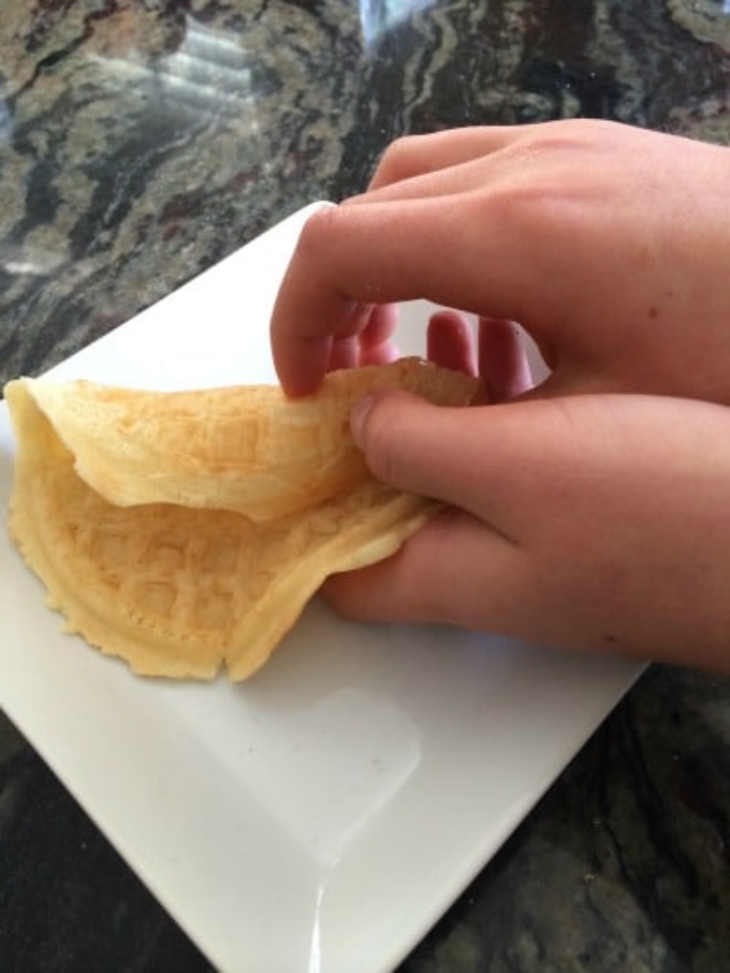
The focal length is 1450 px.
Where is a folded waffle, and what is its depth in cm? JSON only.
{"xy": [203, 510], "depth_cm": 33.1}
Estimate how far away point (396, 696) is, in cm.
30.7
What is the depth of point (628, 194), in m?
0.296
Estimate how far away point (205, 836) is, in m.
0.287
